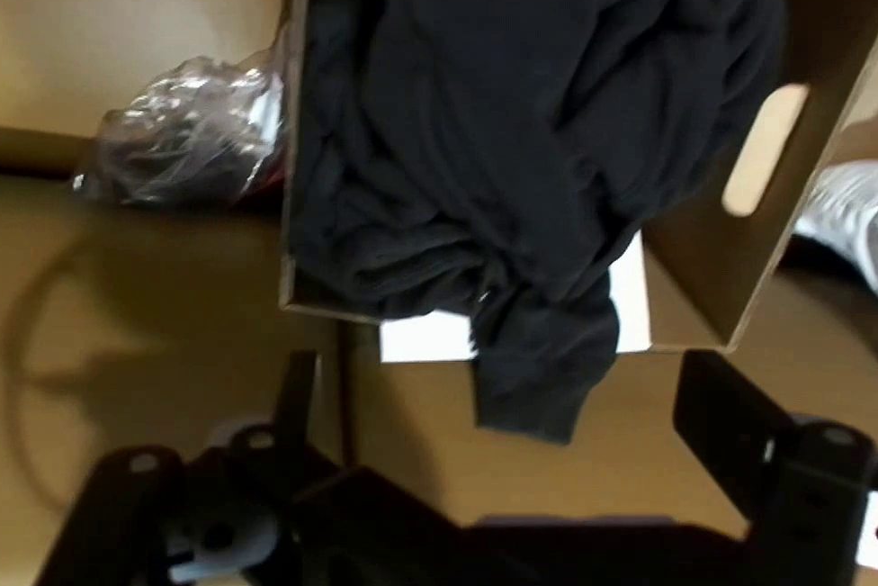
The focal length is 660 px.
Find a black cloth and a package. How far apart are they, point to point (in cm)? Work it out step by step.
Black cloth: at (522, 116), depth ≈ 38.8 cm
Package: at (185, 152), depth ≈ 64.0 cm
Gap in the image plane ≈ 27.4 cm
Depth gap = 64.0 − 38.8 = 25.2 cm
Distance = √(gap in the image plane² + depth gap²) = √(27.4² + 25.2²) = 37.2 cm
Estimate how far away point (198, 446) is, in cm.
46.3
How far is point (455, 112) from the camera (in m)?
0.390
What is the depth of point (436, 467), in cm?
50.7
